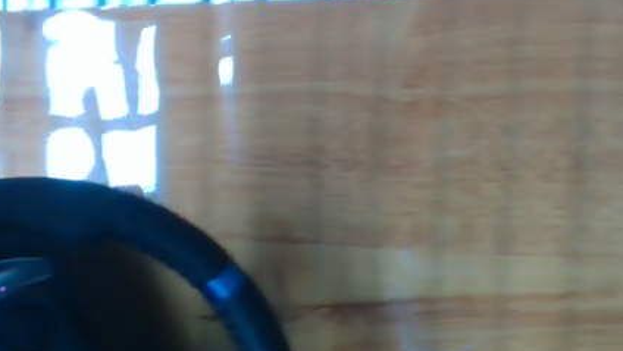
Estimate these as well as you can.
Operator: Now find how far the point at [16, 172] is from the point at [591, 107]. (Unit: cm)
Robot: 39.7 cm
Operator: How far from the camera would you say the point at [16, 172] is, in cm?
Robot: 48.8 cm
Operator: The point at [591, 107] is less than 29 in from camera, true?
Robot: yes
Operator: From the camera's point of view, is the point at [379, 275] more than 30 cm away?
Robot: yes
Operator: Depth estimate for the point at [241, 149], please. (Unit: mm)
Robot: 454 mm
